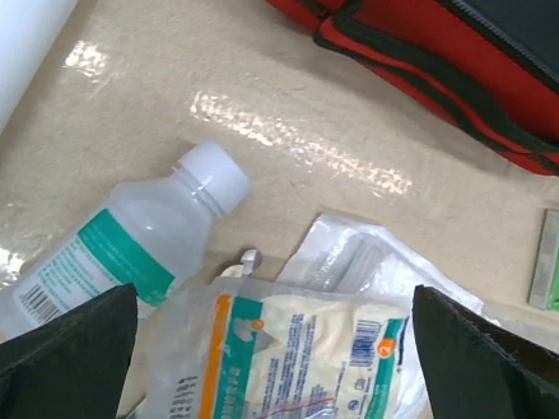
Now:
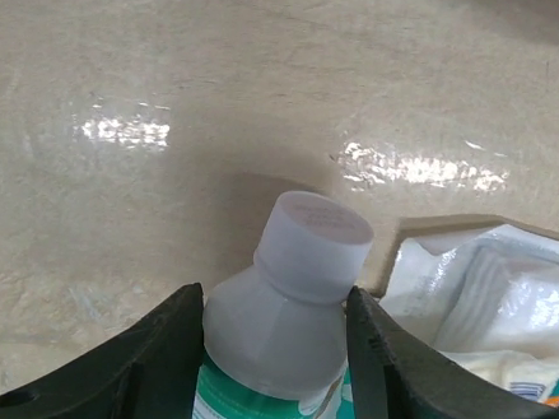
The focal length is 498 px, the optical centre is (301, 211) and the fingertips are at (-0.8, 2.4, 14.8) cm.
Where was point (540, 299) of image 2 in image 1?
[399, 272]
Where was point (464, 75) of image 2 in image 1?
[371, 146]
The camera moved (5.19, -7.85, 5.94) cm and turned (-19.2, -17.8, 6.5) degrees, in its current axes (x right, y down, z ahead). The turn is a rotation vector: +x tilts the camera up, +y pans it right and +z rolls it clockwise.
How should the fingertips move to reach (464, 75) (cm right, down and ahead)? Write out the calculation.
Same point in image 1: (371, 146)
Lens distortion: small
Without the rotation = (371, 146) rotated by (19.2, 17.8, -6.5) degrees = (542, -77)
Parallax in y = -77 - 75 = -152 px
Pixels from centre = -77 - 211 = -288 px
Depth = (focal length * move down - pixels from centre * move ahead) / parallax = (498 * (-7.85) - (-288) * 5.94) / (-152) = (-3909.3 - (-1710.72)) / (-152) = -2198.58 / (-152) = 14.5 cm
Right of the camera = (x - centre x) * depth / focal length = (464 - 301) * 14.5 / 498 = 4.7 cm
Down from the camera = (y - centre y) * depth / focal length = (75 - 211) * 14.5 / 498 = -4.0 cm
Offset = (right, down, depth) - fingertips = (4.7, -4.0, 14.5) - (-0.8, 2.4, 14.8) = (5.5, -6.4, -0.3) cm
Between the fingers? no
